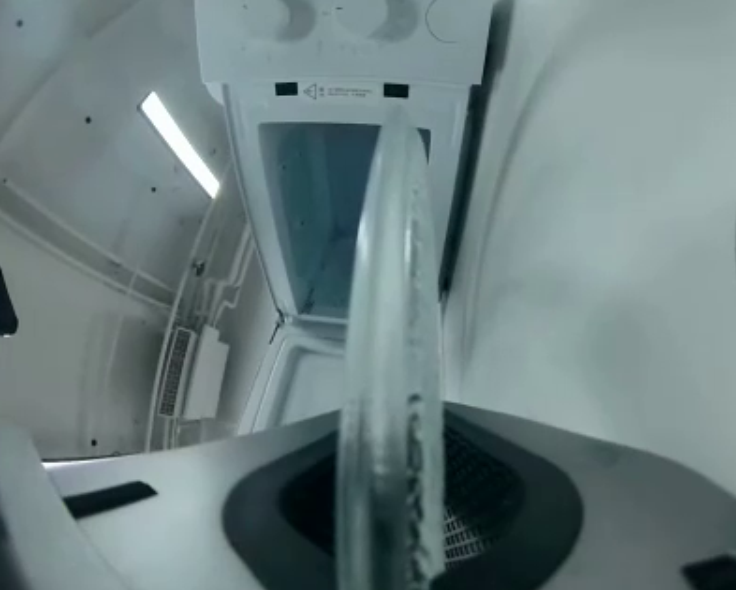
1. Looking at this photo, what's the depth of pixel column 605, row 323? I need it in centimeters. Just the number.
6.7
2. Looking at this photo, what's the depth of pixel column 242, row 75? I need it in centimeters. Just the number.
19.0
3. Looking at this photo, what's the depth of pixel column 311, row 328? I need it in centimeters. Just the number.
42.6
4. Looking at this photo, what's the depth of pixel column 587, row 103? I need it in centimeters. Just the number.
7.2
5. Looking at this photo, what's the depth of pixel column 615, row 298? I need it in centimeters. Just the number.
6.3
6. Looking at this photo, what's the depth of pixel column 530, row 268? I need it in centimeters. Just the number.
12.5
